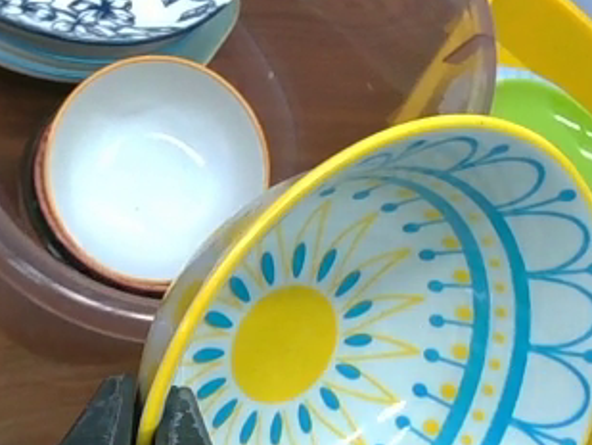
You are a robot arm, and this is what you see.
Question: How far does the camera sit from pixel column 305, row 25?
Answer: The camera is 58.6 cm from pixel column 305, row 25.

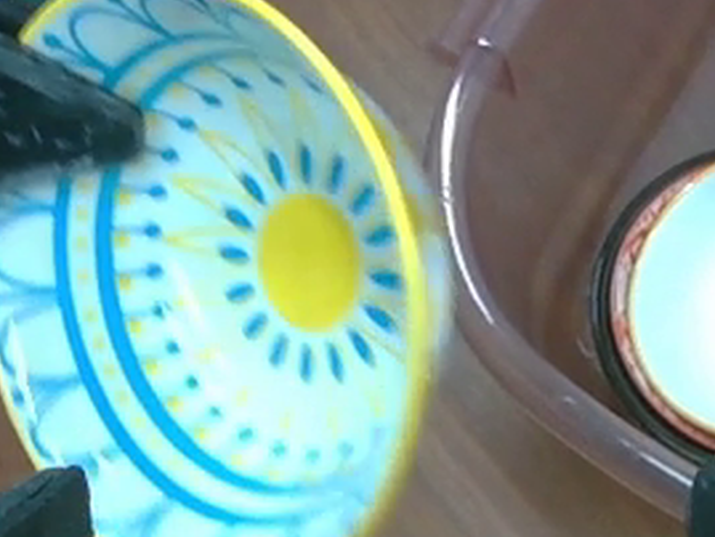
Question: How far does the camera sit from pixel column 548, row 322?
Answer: The camera is 46.2 cm from pixel column 548, row 322.

